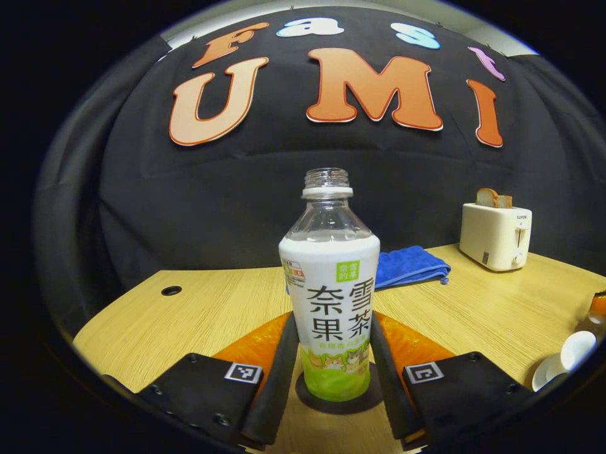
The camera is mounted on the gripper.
Pixel [443, 162] or pixel [454, 337]: which one is nearer the camera? Tell me briefly.
Looks like pixel [454, 337].
What depth does the camera see pixel [228, 255] at? Answer in a sentence.
It's about 19.6 inches away.
the depth at pixel [344, 133]? Tell me briefly.
17.4 inches.
Tell me which of pixel [393, 322] and pixel [251, 149] is more distant from the lens. Answer in a sentence.
Pixel [251, 149], it's more distant.
Tell me how far into the scene pixel [235, 272] sits, measured from the camera. Tell me briefly.
19.1 inches.
Tell me how far it is between pixel [393, 322] and pixel [251, 149]. Tell me briefly.
Approximately 18.4 inches.
